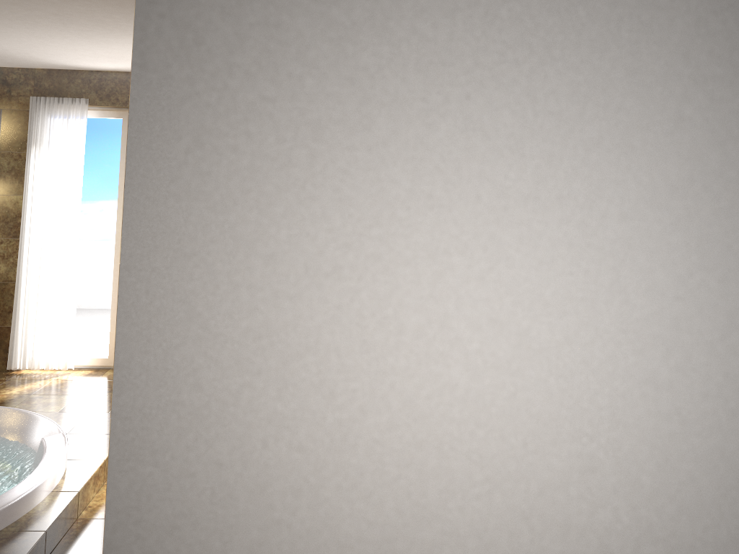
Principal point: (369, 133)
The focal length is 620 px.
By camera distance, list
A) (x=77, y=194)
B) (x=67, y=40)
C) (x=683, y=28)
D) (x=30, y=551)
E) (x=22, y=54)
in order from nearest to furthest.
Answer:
(x=683, y=28)
(x=30, y=551)
(x=67, y=40)
(x=22, y=54)
(x=77, y=194)

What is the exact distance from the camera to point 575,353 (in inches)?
59.8

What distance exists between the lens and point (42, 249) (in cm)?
512

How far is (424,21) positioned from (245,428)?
1071mm

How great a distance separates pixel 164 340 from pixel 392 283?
56 centimetres

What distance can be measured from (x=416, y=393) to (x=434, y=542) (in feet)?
1.13

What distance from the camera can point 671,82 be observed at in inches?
62.3

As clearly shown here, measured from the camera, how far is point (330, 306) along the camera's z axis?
1.50m

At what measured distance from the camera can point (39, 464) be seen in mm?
3055

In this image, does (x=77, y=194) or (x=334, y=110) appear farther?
(x=77, y=194)

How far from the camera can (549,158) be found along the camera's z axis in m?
1.55

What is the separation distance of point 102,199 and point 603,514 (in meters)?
19.5

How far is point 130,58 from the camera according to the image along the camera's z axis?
4.70 m

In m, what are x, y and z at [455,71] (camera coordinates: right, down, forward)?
(0.22, -0.16, 1.56)

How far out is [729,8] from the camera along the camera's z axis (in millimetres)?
1604

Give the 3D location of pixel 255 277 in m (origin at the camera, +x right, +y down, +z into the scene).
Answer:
(-0.27, 0.34, 1.49)

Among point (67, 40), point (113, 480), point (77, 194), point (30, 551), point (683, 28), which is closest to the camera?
point (113, 480)

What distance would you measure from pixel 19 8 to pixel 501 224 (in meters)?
2.97

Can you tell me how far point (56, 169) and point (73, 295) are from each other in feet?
3.46

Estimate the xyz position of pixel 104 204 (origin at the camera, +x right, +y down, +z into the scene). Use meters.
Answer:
(-8.05, 2.15, 18.93)

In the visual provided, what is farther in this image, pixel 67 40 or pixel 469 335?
pixel 67 40

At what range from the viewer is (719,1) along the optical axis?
1604 mm

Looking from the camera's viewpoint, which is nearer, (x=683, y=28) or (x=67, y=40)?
(x=683, y=28)
